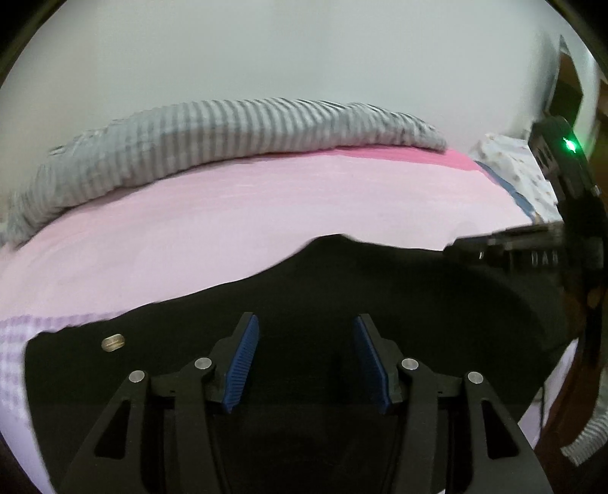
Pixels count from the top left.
> For this image, determine the depth of the spot at 273,152.
A. 6 inches
B. 29 inches
C. 14 inches
D. 3 inches
C
> distance from the spot at 264,233 to the spot at 395,279?
A. 2 inches
B. 5 inches
B
> How far is the spot at 180,382 to the spot at 273,152?
A. 8 inches
B. 14 inches
C. 23 inches
D. 5 inches
B
> Depth estimate for the spot at 395,279, please.
A. 2 inches
B. 4 inches
C. 7 inches
D. 1 inch
C
> Give me the range from the camera to the spot at 264,233.
A. 6 inches
B. 9 inches
B
> Camera-wise, the spot at 180,382 or the spot at 330,124, which is closer?
A. the spot at 180,382
B. the spot at 330,124
A
